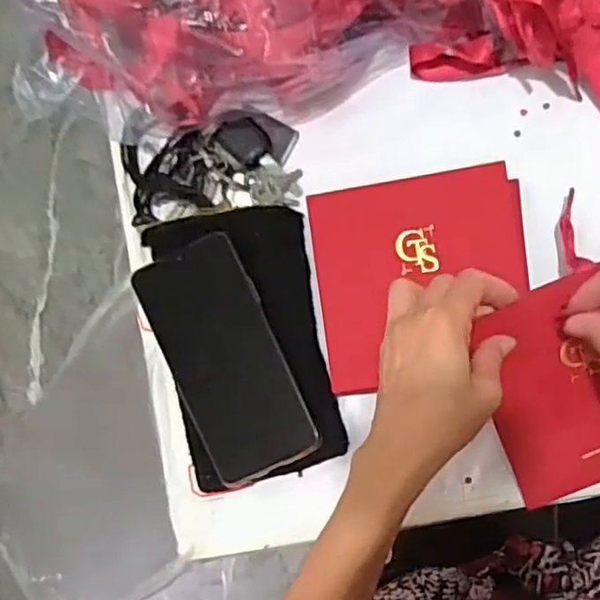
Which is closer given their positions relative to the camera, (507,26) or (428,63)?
(507,26)

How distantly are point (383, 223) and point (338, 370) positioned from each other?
10.7 centimetres

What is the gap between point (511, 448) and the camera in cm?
40.4

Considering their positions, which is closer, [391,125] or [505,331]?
[505,331]

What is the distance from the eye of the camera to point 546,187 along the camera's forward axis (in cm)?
45.3

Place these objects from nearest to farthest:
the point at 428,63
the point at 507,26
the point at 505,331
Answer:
1. the point at 505,331
2. the point at 507,26
3. the point at 428,63

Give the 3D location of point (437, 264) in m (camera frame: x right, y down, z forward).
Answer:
(0.097, -0.023, 0.440)

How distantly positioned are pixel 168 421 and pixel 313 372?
11.7 cm

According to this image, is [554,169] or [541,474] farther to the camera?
[554,169]

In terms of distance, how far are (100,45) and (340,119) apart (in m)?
0.168

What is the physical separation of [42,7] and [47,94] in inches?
2.78

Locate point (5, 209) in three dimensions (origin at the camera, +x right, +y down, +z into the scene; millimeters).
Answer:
(-617, -174, 1635)

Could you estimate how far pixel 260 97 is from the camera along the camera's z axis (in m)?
0.522

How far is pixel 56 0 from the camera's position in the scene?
0.499 metres

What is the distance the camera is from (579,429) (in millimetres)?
396

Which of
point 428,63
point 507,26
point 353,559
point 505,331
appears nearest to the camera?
point 353,559

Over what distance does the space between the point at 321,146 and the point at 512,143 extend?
0.465 feet

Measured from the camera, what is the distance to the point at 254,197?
19.54 inches

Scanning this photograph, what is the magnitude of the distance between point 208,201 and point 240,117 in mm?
69

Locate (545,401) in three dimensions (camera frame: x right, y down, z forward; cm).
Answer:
(16.4, 6.7, 39.8)

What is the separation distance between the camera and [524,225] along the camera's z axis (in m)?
0.450

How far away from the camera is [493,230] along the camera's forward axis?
1.424ft

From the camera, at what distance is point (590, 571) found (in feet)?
1.494
